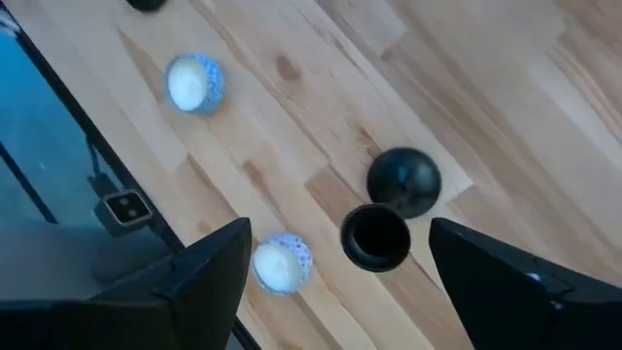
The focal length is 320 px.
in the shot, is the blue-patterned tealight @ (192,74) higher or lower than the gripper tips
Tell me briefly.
In the shot, the blue-patterned tealight @ (192,74) appears higher than the gripper tips.

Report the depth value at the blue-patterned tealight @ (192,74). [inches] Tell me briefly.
I'd estimate 12.9 inches.

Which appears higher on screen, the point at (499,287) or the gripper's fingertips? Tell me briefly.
In the picture, the gripper's fingertips appear higher than the point at (499,287).

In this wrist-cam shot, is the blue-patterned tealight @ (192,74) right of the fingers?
no

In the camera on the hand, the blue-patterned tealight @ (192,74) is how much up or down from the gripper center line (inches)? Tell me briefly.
1.6 inches up.

